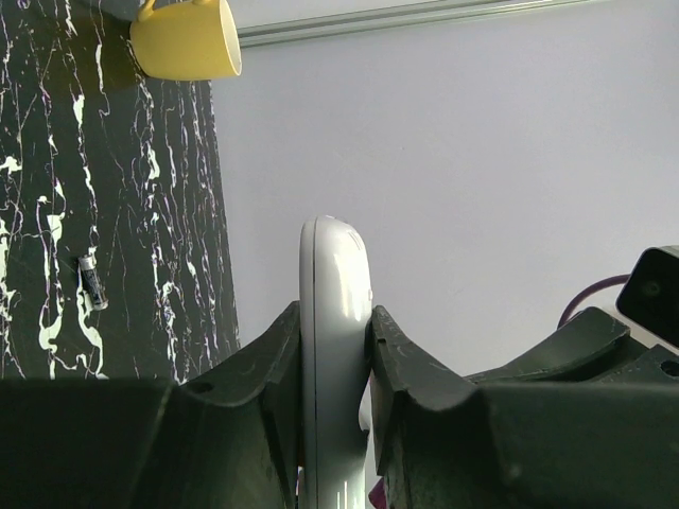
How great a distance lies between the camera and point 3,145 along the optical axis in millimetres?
252

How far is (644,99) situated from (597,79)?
9.3cm

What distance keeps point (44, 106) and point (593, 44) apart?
895mm

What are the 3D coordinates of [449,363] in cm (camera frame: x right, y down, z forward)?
(19.7, 19.1, 75.2)

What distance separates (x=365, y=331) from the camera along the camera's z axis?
115 millimetres

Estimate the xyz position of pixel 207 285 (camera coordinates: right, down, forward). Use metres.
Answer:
(-0.188, 0.039, 0.582)

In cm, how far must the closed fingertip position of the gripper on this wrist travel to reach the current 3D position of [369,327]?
3.5

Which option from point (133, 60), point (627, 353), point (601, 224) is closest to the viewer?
point (627, 353)

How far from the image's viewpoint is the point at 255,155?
2.583 ft

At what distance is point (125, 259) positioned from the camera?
0.374m

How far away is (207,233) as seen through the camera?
611 millimetres

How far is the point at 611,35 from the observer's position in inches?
30.50

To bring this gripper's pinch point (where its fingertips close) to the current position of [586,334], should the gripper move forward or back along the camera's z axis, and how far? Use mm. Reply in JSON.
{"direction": "forward", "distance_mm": 47}

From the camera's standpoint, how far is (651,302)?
21.2cm

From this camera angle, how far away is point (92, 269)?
31.0cm

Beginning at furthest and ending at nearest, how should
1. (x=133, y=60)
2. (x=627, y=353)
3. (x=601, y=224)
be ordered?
(x=601, y=224)
(x=133, y=60)
(x=627, y=353)

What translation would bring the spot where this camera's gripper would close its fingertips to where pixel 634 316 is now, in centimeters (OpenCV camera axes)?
(15.9, 1.2, 7.0)

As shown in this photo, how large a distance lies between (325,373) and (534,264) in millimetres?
741

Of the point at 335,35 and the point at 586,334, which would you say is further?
the point at 335,35

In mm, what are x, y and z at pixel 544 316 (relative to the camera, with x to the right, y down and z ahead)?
(371, 106, 749)

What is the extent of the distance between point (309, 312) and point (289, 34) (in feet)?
2.686

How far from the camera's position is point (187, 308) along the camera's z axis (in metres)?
0.499

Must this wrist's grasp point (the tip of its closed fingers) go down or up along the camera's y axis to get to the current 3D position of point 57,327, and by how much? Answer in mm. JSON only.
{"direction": "down", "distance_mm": 27}

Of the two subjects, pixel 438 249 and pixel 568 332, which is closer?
pixel 568 332

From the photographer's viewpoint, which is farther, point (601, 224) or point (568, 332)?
point (601, 224)

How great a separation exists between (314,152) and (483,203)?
33.0 centimetres

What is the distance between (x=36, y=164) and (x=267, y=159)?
52.8 cm
